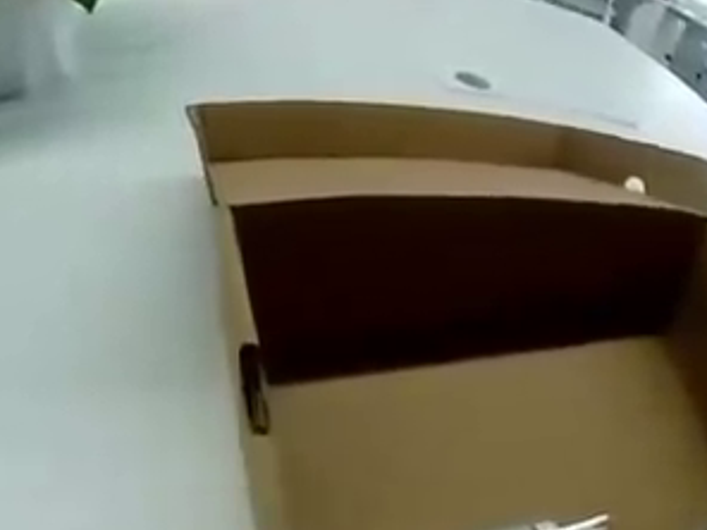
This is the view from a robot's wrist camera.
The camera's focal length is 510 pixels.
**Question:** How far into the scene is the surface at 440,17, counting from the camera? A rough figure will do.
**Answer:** 28 inches

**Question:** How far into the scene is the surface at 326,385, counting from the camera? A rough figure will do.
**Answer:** 9 inches

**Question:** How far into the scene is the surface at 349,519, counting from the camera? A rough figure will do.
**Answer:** 7 inches

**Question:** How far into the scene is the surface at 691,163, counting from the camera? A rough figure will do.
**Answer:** 11 inches

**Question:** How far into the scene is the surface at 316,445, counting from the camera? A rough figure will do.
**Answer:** 8 inches

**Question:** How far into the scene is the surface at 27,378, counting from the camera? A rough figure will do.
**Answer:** 8 inches

